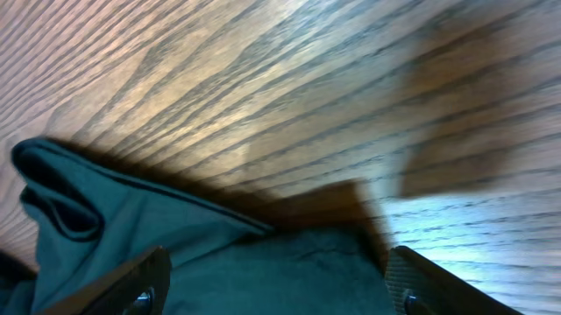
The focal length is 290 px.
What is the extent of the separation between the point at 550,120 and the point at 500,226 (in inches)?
1.54

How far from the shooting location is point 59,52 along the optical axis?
0.518ft

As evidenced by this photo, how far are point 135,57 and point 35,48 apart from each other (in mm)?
79

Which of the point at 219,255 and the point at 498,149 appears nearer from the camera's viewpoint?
the point at 498,149

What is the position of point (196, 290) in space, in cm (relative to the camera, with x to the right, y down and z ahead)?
(-4.9, 8.1, 17.0)

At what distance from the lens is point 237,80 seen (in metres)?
0.120

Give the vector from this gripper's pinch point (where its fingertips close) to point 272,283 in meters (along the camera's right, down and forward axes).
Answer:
(-0.003, 0.029, 0.048)

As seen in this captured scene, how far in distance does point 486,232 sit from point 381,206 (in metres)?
0.037

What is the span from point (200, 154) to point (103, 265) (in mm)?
123

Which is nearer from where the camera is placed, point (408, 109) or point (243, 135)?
point (408, 109)

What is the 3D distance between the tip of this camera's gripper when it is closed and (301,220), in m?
0.042

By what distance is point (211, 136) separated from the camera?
0.450ft

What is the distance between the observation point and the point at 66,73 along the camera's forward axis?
0.535ft

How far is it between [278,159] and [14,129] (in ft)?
0.709

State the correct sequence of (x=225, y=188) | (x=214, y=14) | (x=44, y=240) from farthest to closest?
(x=44, y=240)
(x=225, y=188)
(x=214, y=14)

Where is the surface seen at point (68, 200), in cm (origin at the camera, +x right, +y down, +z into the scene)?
(-14.6, 3.1, 19.6)

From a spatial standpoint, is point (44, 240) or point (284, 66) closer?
point (284, 66)

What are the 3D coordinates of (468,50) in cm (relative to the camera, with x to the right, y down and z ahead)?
(5.7, -3.2, 8.4)

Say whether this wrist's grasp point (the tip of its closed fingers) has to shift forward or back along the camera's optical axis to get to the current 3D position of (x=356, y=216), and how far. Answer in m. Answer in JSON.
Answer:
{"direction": "forward", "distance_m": 0.027}

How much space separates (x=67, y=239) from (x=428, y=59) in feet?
0.781

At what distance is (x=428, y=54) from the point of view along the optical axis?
8.9cm

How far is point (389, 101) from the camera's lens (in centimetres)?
9.9

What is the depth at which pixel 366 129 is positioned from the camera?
4.16 inches

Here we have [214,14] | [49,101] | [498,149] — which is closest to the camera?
[498,149]

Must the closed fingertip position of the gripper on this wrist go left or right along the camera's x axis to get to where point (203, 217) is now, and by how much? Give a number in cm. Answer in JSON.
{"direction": "left", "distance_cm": 4.0}

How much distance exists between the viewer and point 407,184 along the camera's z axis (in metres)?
0.107

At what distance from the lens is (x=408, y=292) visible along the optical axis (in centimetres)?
8.1
